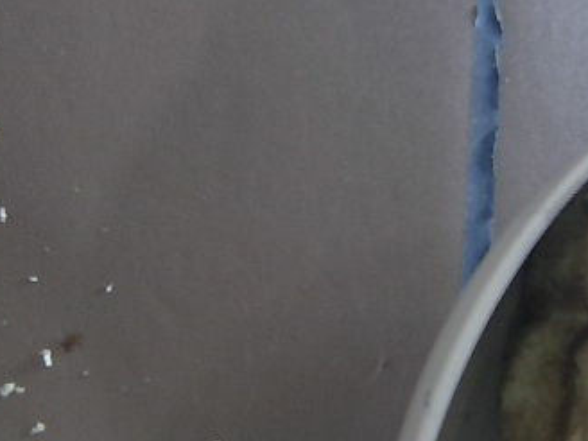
the point at <70, 355> depth estimate - 19.4 cm
farther of the point at <27, 271> and the point at <332, 296> - the point at <332, 296>
the point at <384, 178> depth - 22.3 cm
distance the point at <384, 178> to the point at <445, 79> - 3.3 cm
viewer distance to the point at <321, 133> - 21.5 cm
the point at <445, 79> depth (from camera) - 22.9 cm
depth to the point at <456, 106> - 23.1 cm
estimated 3D distance, the point at <332, 296> to the point at <321, 133> - 4.3 cm
